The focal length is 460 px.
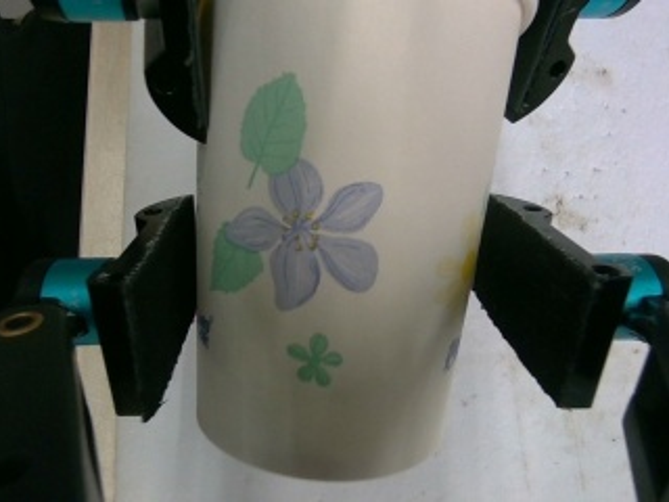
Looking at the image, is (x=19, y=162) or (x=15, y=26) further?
(x=15, y=26)

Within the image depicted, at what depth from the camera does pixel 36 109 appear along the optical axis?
0.26m

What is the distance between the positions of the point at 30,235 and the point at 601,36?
1.040 feet

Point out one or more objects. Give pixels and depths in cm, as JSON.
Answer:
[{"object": "cup", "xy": [329, 134], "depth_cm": 5.9}]

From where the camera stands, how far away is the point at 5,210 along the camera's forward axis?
0.797 feet

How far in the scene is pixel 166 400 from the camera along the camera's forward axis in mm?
144

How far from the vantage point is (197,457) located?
0.14 m

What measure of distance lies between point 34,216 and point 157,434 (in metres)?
0.18

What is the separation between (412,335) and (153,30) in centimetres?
5.9

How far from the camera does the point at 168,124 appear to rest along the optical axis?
6.45 inches

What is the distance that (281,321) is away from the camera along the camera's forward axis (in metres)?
0.07

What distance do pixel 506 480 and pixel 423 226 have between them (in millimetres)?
144

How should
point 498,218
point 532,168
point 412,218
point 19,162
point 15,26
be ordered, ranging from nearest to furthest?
point 412,218
point 498,218
point 532,168
point 19,162
point 15,26

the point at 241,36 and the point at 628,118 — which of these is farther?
the point at 628,118

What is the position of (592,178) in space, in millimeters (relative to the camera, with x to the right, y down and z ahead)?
(112, -32, 206)

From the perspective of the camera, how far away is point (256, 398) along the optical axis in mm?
76

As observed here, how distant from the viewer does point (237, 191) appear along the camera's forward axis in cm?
6.3

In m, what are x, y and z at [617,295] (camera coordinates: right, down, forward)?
(0.039, 0.006, 0.065)
